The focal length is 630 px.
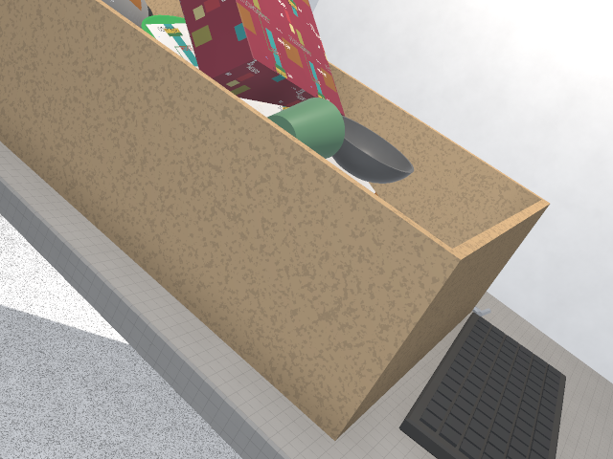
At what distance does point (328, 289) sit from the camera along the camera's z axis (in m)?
0.454

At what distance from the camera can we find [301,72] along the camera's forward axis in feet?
2.281

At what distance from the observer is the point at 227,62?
0.574 metres

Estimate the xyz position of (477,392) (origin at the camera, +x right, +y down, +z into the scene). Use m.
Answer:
(0.163, 0.155, 0.600)

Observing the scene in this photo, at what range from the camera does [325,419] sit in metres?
0.469

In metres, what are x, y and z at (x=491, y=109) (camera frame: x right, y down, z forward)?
(0.345, -0.224, 1.175)

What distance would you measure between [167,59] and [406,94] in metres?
0.829

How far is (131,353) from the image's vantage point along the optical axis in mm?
1675

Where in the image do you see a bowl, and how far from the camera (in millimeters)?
(366, 163), 676 millimeters

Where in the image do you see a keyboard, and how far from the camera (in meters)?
(488, 400), 0.598 meters

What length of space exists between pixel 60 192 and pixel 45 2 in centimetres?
16.7

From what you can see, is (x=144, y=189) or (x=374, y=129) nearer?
(x=144, y=189)

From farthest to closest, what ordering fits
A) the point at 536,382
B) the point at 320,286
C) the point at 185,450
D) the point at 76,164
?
the point at 185,450, the point at 536,382, the point at 76,164, the point at 320,286

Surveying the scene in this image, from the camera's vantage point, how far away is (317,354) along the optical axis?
0.465 metres

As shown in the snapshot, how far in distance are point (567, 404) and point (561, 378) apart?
0.031 m

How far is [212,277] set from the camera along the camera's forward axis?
0.503m

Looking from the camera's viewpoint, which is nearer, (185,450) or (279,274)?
(279,274)

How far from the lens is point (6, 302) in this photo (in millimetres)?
1611

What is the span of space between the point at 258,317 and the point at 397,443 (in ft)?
0.492
